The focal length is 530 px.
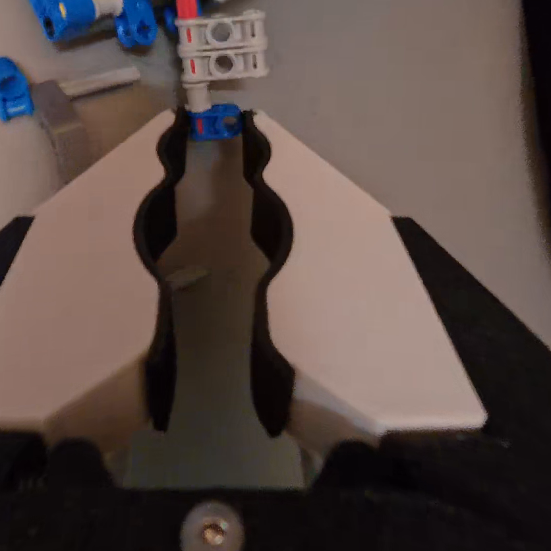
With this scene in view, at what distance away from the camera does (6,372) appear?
2.74 inches

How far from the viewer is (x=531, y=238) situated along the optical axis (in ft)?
0.77

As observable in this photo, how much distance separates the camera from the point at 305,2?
173mm

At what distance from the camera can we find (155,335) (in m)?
0.08

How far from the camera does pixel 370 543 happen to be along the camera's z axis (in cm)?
5.7

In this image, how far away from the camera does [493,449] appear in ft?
0.23
